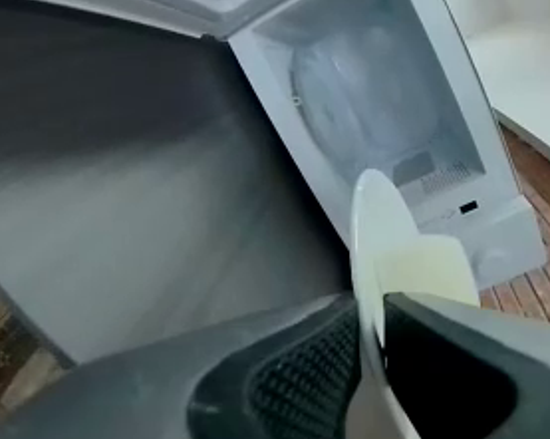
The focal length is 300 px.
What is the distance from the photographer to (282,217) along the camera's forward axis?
0.34m

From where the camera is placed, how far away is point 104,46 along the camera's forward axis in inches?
7.80

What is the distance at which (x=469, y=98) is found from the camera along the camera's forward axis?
0.26 meters

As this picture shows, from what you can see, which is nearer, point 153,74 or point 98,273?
point 98,273

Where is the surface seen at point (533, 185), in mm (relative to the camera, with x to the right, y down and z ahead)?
(1084, -92, 978)

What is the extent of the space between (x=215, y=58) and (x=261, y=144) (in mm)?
111

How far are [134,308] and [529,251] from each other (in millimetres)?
393

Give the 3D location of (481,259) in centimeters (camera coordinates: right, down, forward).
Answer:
(23.5, 5.8, 30.4)

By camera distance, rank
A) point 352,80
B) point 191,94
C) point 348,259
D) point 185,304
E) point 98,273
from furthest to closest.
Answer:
1. point 352,80
2. point 348,259
3. point 191,94
4. point 185,304
5. point 98,273

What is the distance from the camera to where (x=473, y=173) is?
0.31 m

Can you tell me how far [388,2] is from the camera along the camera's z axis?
409mm

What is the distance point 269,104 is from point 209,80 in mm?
76

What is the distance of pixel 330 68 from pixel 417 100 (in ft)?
0.61

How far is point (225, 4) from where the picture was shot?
25.2cm

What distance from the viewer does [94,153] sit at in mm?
182

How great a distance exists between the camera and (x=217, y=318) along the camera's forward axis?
0.735ft

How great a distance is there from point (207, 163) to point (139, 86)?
8.4 centimetres

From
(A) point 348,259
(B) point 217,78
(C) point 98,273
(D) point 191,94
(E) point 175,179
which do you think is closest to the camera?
(C) point 98,273

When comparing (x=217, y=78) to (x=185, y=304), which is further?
(x=217, y=78)

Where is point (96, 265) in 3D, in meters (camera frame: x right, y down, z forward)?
(-0.098, 0.028, 0.168)

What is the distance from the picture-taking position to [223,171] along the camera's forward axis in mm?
282

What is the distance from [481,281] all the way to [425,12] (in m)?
0.33

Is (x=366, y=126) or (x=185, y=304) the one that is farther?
(x=366, y=126)
